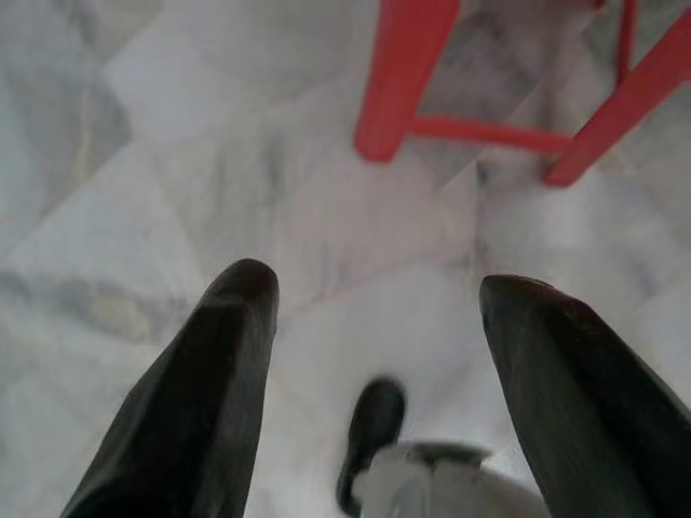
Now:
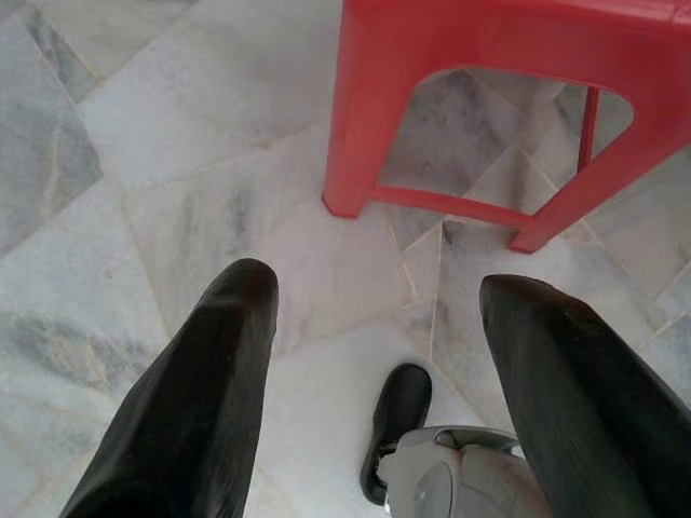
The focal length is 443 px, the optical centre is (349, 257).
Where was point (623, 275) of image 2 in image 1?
[660, 205]
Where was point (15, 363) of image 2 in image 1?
[62, 322]
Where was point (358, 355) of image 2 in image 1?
[399, 297]
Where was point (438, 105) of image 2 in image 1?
[465, 45]
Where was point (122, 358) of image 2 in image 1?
[165, 313]
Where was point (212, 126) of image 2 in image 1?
[239, 80]
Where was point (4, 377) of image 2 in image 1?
[53, 336]
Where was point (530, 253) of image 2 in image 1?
[566, 186]
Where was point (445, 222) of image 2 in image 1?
[479, 161]
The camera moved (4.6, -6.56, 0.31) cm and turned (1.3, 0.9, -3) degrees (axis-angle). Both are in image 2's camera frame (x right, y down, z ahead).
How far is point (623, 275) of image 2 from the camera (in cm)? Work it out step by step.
Match in image 1: (660, 205)
Lens distortion: small
Without the rotation = (660, 205) rotated by (-1.3, -0.9, 3) degrees = (651, 232)
Parallax in y = 232 - 275 = -43 px
Pixels from centre = 232 - 257 = -25 px
Depth = (focal length * move down - pixels from centre * move ahead) / parallax = (443 * (-6.56) - (-25) * 0.31) / (-43) = (-2906.08 - (-7.75)) / (-43) = -2898.33 / (-43) = 67.4 cm
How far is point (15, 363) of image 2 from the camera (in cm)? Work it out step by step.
Match in image 1: (62, 322)
Lens distortion: small
Without the rotation = (62, 322) rotated by (-1.3, -0.9, 3) degrees = (48, 318)
Parallax in y = 318 - 363 = -45 px
Pixels from centre = 318 - 257 = 61 px
Depth = (focal length * move down - pixels from centre * move ahead) / parallax = (443 * (-6.56) - 61 * 0.31) / (-45) = (-2906.08 - 18.91) / (-45) = -2924.99 / (-45) = 65.0 cm
